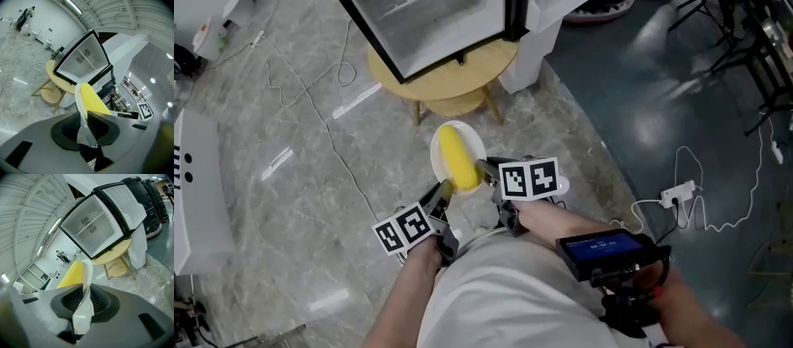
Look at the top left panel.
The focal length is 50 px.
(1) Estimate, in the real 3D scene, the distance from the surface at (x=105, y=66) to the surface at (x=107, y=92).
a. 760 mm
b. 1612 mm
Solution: b
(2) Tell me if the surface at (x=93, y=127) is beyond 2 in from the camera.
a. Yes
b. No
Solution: a
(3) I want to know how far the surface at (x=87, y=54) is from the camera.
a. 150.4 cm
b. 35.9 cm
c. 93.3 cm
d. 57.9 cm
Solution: d
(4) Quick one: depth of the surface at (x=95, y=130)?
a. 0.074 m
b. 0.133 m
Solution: a
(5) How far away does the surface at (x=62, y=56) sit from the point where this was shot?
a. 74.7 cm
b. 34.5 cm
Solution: b
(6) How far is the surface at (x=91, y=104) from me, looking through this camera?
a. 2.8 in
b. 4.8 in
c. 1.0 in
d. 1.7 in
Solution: b
